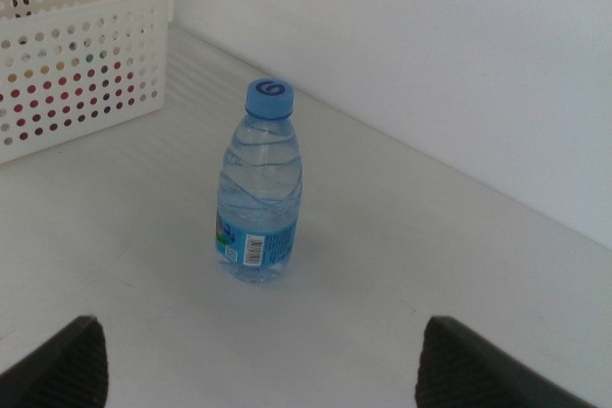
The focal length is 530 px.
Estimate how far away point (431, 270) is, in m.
0.458
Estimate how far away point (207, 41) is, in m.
0.808
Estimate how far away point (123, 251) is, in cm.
45.4
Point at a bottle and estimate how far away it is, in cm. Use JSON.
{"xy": [259, 186], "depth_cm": 37.0}
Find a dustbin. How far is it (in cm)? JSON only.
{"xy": [40, 81], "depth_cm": 50.2}
